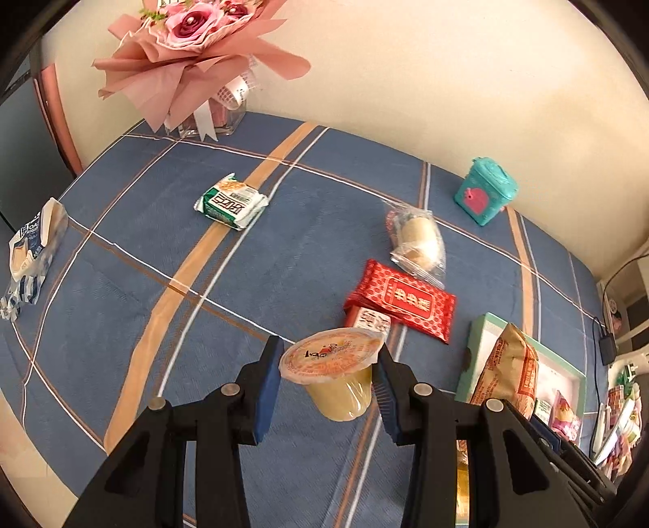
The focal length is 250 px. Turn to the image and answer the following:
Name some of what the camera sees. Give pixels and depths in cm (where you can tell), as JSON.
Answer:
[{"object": "blue-white wrapper", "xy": [30, 252]}, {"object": "red packet", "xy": [401, 300], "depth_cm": 24.8}, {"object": "yellow jelly cup", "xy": [338, 375], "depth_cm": 9.0}, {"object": "glass vase", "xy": [234, 120]}, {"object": "green-white cracker packet", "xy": [231, 202], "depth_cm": 25.8}]

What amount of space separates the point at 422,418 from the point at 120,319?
0.28 meters

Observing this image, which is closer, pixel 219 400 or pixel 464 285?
pixel 219 400

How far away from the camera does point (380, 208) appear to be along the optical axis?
0.31m

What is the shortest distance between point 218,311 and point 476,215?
1.277 ft

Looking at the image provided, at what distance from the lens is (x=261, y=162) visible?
33.0cm

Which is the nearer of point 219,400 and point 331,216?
point 219,400

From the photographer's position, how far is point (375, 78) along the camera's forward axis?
33.3cm

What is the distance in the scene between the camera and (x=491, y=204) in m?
0.31

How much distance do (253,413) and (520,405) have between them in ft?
0.50

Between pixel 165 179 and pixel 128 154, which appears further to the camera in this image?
pixel 128 154

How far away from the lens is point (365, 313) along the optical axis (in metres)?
0.22

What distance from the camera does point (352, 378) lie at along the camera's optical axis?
98mm

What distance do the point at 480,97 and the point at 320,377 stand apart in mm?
494

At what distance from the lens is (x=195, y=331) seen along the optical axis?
0.21 m

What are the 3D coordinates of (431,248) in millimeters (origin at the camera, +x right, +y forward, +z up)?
(112, 241, 32)

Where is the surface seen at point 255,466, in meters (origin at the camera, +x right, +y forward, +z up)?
(-0.058, 0.164, -0.160)

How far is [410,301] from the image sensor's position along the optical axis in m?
0.25
